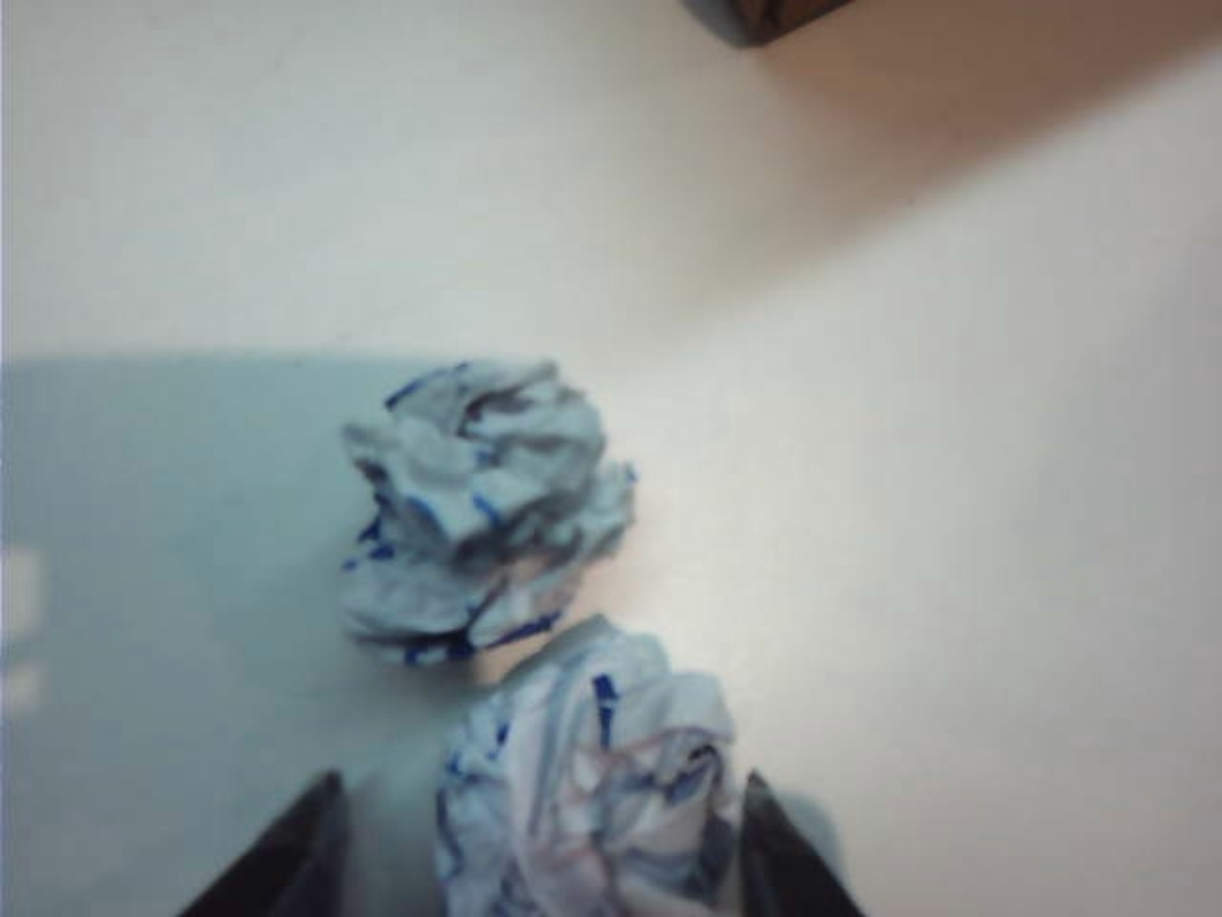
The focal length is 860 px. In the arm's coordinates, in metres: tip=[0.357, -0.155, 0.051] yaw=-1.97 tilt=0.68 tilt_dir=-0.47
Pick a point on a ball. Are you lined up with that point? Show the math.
Ball: at (590, 795)
Going straight down, the gripper lands at: (542, 808)
Error right in the image ~ 0.005 m
Error up in the image ~ 0.002 m
Image right, in the arm's axes = (cos(yaw), sin(yaw)) = (cos(-1.97), sin(-1.97)) = (-0.389, -0.921)
Image up, in the arm's axes = (-sin(yaw), cos(yaw)) = (0.921, -0.389)
Move = error right * image right + error up * image up = 0.005 * (-0.389, -0.921) + 0.002 * (0.921, -0.389) = (0.000, -0.005) m
Target = tip + move = (0.357, -0.155) + (0.000, -0.005) = (0.357, -0.160) m
Length of the move = sqrt(0.000**2 + (-0.005)**2) = 0.005 m
Lined up (within 0.02 m)? 0.005 < 0.02, so yes
